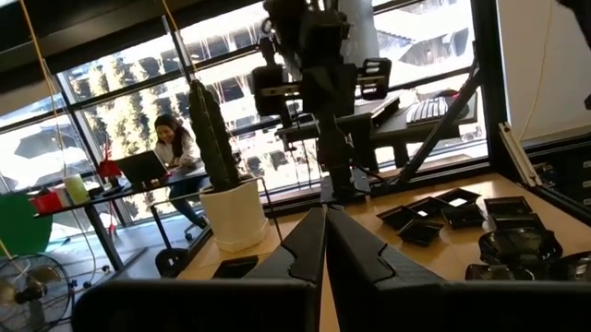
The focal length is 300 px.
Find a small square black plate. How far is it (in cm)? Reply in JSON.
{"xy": [419, 231], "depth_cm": 53.0}
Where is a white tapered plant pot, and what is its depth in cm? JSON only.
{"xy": [233, 207], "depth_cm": 63.4}
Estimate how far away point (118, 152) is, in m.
3.572
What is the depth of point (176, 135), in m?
2.631
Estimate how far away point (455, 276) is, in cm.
41.5
